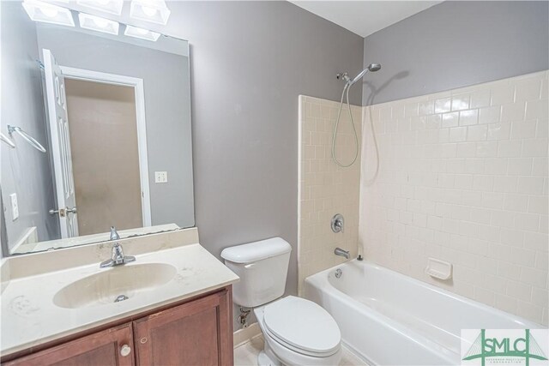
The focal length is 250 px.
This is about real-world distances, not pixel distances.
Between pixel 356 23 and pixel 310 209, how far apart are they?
1.57m

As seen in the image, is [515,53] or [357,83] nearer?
[515,53]

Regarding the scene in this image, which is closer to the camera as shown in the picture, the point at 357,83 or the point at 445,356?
the point at 445,356

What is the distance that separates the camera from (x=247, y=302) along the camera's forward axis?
1604 millimetres

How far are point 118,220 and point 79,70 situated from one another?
0.76 m

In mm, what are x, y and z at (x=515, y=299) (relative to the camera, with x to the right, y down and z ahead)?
(1513, 731, 1573)

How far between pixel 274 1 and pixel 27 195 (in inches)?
71.3

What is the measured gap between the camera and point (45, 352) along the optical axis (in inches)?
29.1

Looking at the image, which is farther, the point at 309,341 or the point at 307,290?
the point at 307,290

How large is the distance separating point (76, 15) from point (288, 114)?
4.15 feet

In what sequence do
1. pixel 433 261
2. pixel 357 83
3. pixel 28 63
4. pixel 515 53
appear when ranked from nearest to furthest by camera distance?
pixel 28 63 → pixel 515 53 → pixel 433 261 → pixel 357 83

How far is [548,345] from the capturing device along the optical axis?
1347 mm

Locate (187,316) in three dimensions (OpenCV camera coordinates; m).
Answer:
(-0.34, 0.53, 0.99)

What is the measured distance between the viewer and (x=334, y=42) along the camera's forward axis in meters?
2.06

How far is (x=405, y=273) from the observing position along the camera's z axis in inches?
83.0

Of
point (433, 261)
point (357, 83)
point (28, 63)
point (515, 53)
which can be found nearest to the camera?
point (28, 63)

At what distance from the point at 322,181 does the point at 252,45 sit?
1.13m

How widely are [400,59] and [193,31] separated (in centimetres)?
162

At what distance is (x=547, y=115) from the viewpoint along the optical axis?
142cm

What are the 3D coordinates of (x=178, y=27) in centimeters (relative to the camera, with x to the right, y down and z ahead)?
(-53, -86, 140)

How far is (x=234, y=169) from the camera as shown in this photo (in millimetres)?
1641

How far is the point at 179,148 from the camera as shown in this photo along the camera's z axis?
4.75ft

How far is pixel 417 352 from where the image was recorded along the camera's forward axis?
1.36m
